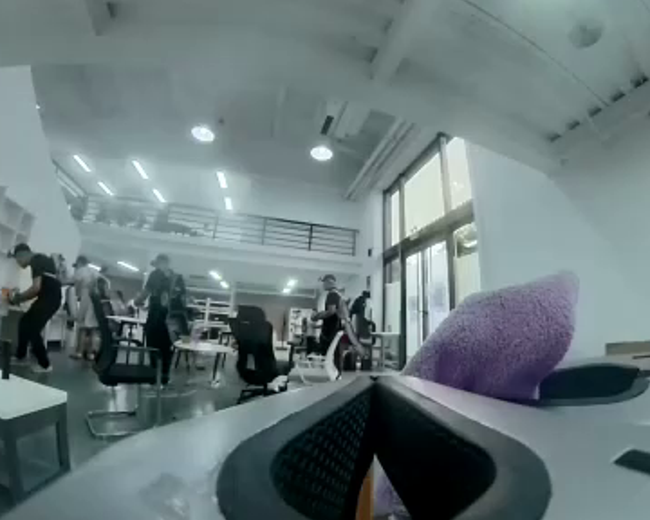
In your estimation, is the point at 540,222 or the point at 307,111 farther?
the point at 307,111

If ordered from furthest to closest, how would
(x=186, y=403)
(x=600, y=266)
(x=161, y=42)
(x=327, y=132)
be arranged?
(x=327, y=132), (x=186, y=403), (x=600, y=266), (x=161, y=42)

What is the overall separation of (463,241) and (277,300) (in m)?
3.714

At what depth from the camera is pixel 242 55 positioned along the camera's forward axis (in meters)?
1.391

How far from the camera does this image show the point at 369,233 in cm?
614.5

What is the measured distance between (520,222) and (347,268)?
13.399 feet

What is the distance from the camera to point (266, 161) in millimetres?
6025

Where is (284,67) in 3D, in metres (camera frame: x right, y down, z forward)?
(-0.277, -1.149, 1.440)

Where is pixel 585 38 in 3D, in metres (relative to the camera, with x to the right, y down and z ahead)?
(1.471, -1.300, 0.857)

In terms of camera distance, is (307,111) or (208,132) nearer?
(307,111)

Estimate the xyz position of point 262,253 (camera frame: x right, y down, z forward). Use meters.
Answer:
(-1.361, -0.132, 5.976)

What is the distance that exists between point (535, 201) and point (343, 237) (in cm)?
440.4

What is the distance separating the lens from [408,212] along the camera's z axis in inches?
208.64

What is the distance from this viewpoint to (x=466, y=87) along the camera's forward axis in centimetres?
160.3

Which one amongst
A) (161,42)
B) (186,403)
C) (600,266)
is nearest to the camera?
(161,42)

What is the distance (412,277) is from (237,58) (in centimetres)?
446.0

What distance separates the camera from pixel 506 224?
2575 millimetres

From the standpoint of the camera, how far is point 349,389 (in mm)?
96

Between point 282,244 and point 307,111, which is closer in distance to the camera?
point 307,111

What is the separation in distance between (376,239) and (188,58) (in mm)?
5225

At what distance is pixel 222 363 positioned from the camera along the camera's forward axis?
4.046m

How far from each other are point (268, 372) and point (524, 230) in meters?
3.015

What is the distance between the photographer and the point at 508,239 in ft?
8.337
